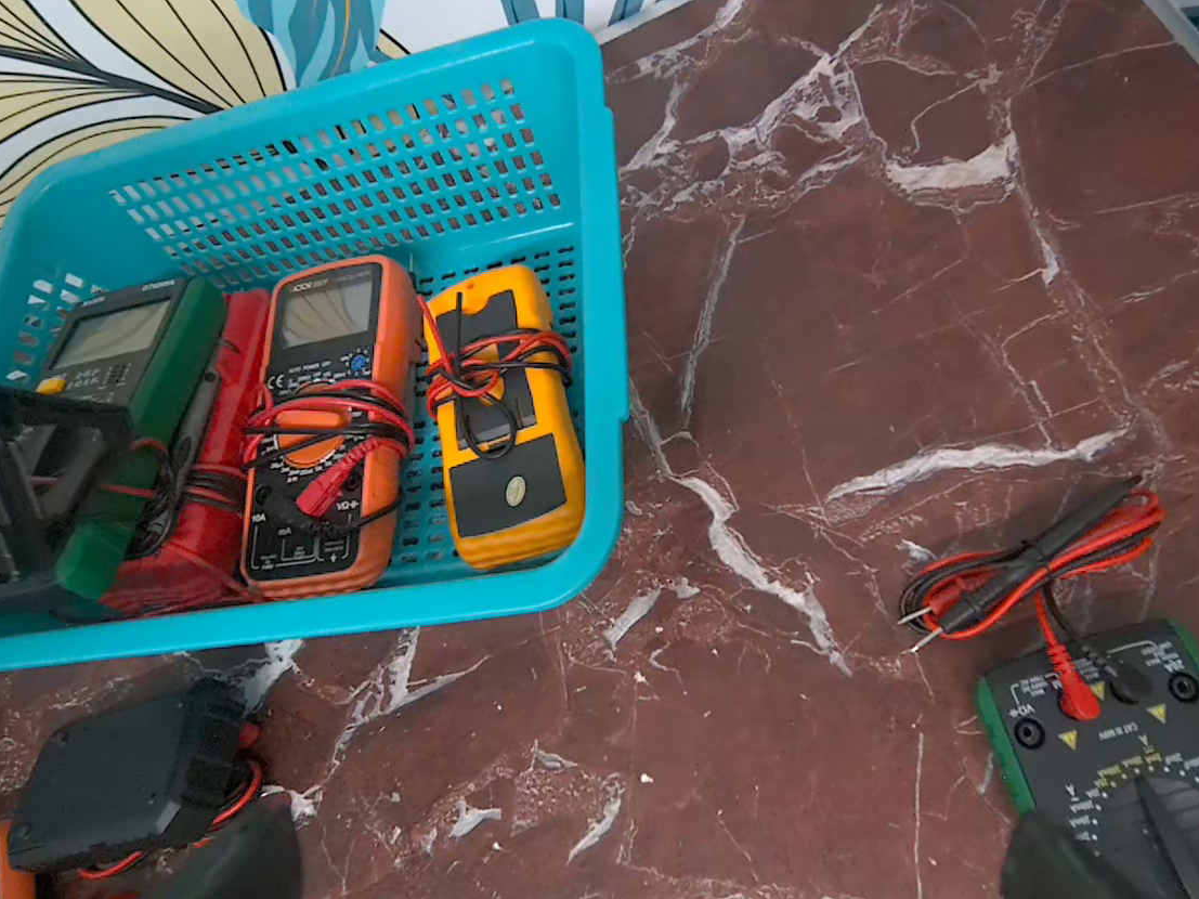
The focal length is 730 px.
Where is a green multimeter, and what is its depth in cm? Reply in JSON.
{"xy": [131, 352], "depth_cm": 36.9}
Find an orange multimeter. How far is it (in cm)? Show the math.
Pixel: (326, 438)
Edges: (248, 425), (413, 430)
Apparent span = √((413 - 248)² + (430 - 425)²) = 165 px
Real span ≈ 8.4 cm
Distance from the camera = focal length · real span / apparent span = 730 · 8.4 / 165 = 37.2 cm
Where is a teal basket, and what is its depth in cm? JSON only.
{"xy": [442, 158], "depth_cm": 40.8}
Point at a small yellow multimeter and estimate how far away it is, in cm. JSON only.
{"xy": [493, 343], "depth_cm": 36.9}
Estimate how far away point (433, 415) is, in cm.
37.7
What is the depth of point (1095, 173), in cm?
36.8
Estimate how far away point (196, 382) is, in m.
0.379
